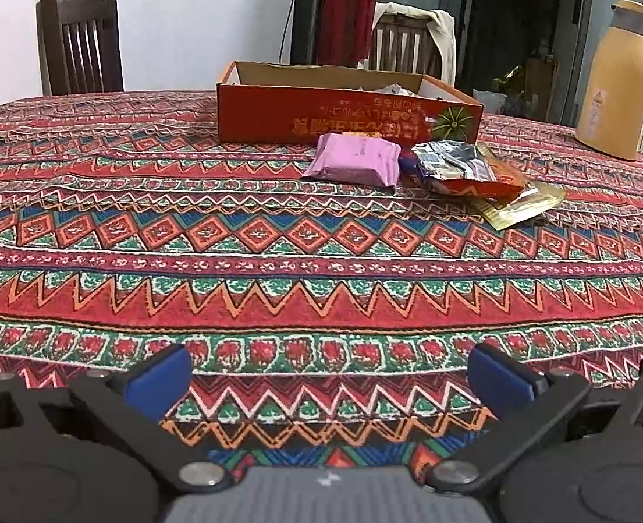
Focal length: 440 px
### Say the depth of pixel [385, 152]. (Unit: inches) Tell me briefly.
Measured from the camera, pixel [385, 152] is 16.3 inches away.

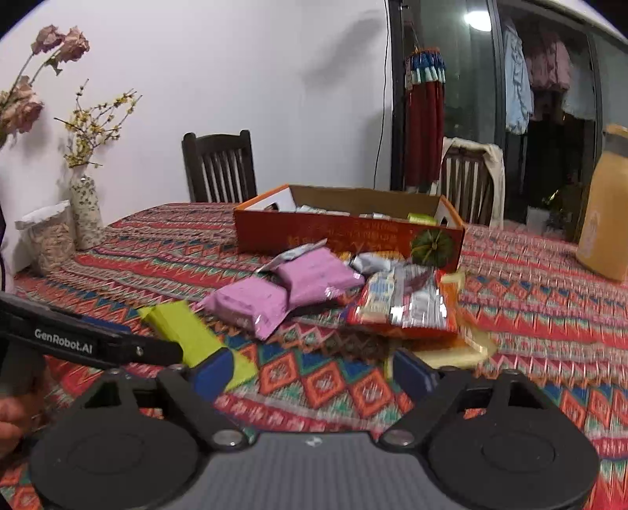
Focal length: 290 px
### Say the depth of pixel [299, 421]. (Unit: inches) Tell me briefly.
Measured from the camera, pixel [299, 421] is 6.9 inches away.

